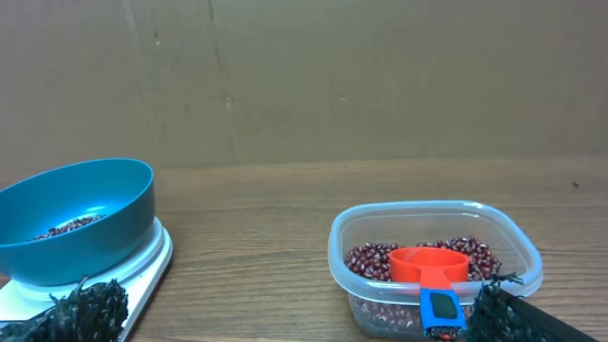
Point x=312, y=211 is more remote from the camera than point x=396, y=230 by 13.9 cm.
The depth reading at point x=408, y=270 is 28.1 cm.
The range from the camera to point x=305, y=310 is 33.0 cm.
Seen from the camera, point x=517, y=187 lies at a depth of 50.3 cm.
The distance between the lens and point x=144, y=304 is 33.5 cm.
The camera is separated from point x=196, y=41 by 56.0 cm.
